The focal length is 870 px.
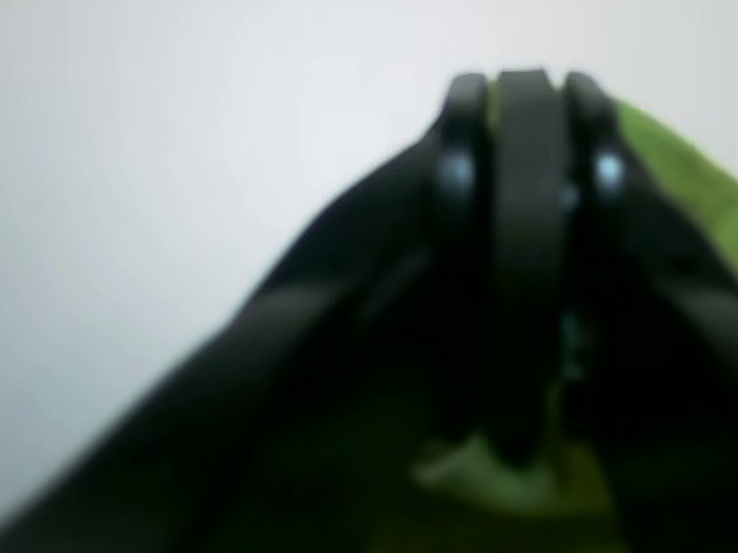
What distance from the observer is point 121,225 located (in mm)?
148

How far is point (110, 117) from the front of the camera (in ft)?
0.499

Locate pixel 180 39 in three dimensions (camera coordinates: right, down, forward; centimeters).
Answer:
(-3.2, -4.2, 15.6)

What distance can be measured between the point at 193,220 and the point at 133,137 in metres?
0.018

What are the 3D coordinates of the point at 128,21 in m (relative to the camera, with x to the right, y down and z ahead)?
(-0.041, -0.045, 0.157)

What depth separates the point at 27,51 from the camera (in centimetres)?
15.5

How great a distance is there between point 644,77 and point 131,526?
12.9 cm

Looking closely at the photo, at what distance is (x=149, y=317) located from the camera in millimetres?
144

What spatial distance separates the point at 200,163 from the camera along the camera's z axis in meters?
0.151

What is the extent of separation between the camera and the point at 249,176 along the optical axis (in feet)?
0.492

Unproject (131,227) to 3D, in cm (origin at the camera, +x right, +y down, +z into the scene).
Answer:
(-3.7, -0.9, 14.8)

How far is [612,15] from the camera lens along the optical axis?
0.160 metres

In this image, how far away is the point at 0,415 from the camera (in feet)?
0.461

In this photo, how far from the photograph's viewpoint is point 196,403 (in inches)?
2.78
